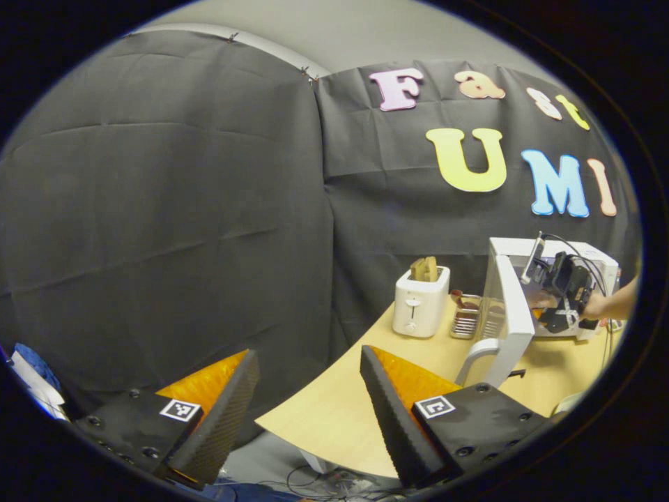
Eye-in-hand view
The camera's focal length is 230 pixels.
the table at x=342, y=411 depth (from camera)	12.5 in
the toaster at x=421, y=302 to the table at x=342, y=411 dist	14.4 in
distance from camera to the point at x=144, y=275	16.6 in
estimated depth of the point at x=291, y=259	33.3 in
